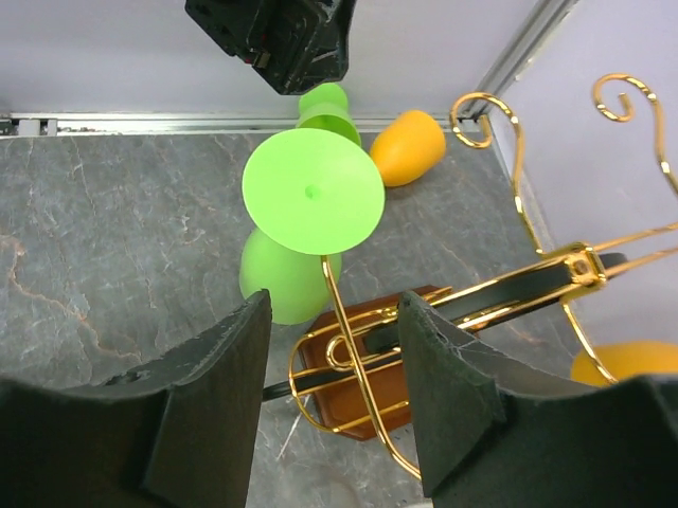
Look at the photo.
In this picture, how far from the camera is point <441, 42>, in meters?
about 0.588 meters
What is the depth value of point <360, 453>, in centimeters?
about 42.1 centimeters
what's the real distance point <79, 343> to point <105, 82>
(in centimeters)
about 33.8 centimeters
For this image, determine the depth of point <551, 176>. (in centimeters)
about 58.9 centimeters
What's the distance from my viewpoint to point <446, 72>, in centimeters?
about 64.4 centimeters
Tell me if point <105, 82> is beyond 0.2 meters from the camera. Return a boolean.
true
